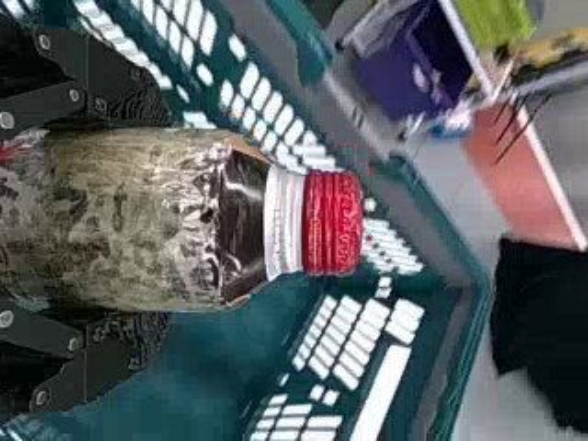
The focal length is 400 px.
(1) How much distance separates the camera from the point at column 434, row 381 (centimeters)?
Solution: approximately 33.4 cm
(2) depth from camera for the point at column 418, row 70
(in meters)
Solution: approximately 1.579 m
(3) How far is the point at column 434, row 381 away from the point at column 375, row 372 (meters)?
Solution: approximately 0.072 m
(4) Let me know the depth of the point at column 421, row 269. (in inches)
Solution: approximately 15.5 in
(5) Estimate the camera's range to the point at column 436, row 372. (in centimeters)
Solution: approximately 33.8 cm
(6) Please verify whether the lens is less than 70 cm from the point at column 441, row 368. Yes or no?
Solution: yes
